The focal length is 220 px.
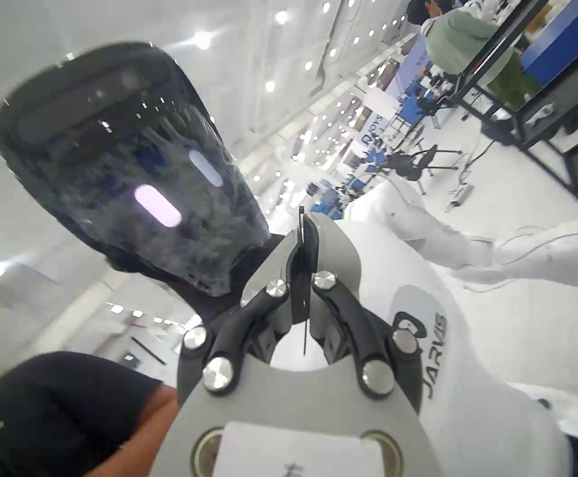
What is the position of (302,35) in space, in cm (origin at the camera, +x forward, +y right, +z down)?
(404.0, 9.3, -378.0)

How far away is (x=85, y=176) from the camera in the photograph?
0.437ft

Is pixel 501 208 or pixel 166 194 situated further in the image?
pixel 501 208

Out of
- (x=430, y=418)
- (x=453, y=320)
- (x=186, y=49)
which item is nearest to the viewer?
(x=430, y=418)

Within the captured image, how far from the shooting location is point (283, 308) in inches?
3.34

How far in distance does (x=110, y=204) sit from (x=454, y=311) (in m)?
0.31

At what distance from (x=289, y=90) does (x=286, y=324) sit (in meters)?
5.74

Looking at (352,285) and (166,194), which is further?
(166,194)

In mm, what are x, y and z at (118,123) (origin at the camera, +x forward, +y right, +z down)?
(142, -126, -75)

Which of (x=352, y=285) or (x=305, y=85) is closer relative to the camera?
(x=352, y=285)

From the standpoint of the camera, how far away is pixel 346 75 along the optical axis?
5828mm

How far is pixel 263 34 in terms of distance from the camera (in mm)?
3473

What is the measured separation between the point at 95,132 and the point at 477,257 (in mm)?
576

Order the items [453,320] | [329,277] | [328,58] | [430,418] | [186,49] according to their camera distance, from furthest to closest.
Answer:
[328,58] → [186,49] → [453,320] → [430,418] → [329,277]

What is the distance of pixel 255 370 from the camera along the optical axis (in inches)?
2.38

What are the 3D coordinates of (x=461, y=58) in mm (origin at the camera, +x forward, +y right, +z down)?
(1340, 1070, -1124)

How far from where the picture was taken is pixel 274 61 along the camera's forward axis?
158.35 inches

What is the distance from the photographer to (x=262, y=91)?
4319mm

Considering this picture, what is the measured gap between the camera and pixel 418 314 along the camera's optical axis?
0.628ft

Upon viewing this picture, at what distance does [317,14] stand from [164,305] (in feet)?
21.88

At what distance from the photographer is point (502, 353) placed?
1.07 metres

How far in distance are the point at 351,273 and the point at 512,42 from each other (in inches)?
46.30

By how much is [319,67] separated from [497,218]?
16.508 ft
